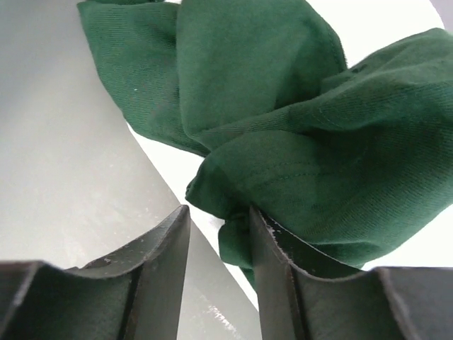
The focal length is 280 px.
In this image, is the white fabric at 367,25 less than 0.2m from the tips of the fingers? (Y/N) Y
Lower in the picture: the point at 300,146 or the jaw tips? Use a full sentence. The jaw tips are lower in the picture.
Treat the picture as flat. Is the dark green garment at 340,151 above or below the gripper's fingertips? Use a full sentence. In the picture, the dark green garment at 340,151 is above the gripper's fingertips.
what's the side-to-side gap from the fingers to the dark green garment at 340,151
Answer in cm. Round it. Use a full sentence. Measured sideways from the fingers, the position of the dark green garment at 340,151 is 5cm right.
